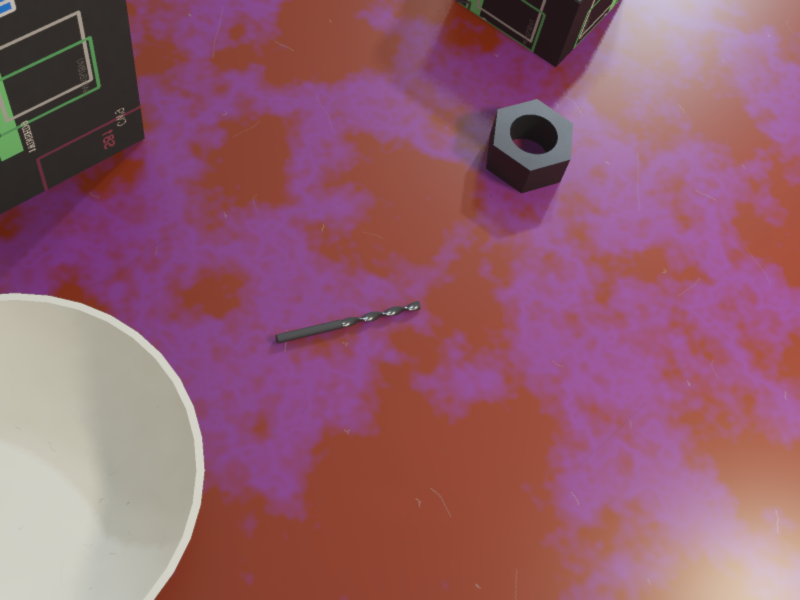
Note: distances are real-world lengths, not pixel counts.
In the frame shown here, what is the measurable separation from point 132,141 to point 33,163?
2.10 inches

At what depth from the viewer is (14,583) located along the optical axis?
42.5 centimetres

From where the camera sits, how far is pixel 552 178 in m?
0.55

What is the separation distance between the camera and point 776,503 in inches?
19.09

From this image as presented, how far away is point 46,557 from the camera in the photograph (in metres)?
0.43

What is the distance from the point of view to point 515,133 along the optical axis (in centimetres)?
55.6

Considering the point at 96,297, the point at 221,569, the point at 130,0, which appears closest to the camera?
the point at 221,569

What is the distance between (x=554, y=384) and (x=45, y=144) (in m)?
0.25

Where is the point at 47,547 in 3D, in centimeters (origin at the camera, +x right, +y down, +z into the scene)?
(-14.0, 9.8, 43.3)

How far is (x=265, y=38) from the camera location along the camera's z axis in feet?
1.88

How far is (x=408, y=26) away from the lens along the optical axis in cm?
58.9

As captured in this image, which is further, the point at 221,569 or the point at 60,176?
the point at 60,176

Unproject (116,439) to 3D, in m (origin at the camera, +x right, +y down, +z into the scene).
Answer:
(-0.118, 0.058, 0.455)

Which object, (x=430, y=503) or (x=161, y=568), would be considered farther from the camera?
(x=430, y=503)

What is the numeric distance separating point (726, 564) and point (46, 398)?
29.8cm

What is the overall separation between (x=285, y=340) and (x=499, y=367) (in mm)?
98

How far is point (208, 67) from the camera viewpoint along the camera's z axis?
55.9 centimetres
